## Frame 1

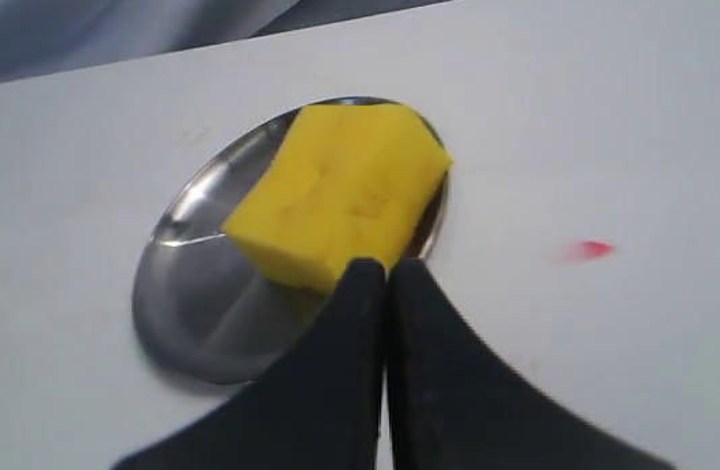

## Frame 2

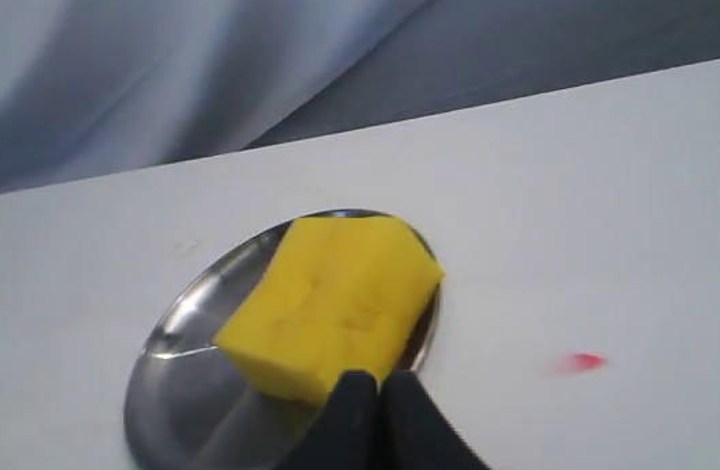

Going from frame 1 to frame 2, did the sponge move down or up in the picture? down
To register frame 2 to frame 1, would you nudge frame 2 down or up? up
